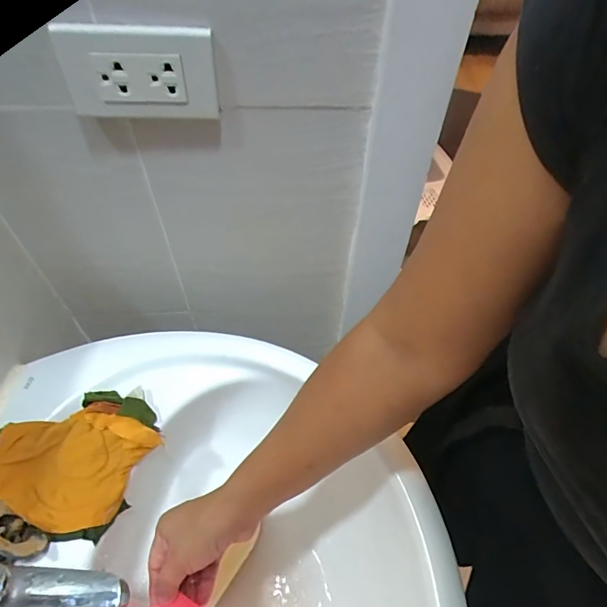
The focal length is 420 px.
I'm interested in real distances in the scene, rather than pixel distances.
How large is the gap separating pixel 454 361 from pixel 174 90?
11.93 inches

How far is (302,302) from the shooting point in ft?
1.93

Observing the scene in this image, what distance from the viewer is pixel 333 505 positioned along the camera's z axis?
19.35 inches

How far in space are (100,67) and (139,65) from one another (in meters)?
0.03

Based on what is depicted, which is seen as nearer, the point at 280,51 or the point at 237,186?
the point at 280,51

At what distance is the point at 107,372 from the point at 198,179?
240 mm

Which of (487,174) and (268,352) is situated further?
(268,352)

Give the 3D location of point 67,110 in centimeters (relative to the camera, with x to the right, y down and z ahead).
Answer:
(-20.3, -16.6, 36.0)

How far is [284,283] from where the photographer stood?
1.835 ft

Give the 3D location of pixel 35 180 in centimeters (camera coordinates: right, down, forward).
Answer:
(-26.3, -12.1, 41.3)

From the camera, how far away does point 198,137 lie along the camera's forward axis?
389 millimetres

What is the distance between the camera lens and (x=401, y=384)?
303 millimetres

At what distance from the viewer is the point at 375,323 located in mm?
308

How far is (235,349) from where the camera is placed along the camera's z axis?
19.83 inches

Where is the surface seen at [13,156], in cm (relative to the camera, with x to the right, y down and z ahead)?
(-27.1, -13.8, 39.2)

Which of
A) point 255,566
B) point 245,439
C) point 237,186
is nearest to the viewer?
point 237,186

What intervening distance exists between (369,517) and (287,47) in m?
0.48

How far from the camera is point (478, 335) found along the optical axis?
0.859 feet

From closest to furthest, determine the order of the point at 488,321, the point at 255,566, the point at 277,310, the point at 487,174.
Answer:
the point at 487,174
the point at 488,321
the point at 255,566
the point at 277,310

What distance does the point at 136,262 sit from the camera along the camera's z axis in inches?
20.20

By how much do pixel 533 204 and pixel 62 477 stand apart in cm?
44.7

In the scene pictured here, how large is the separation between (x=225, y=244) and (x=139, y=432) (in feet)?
0.73
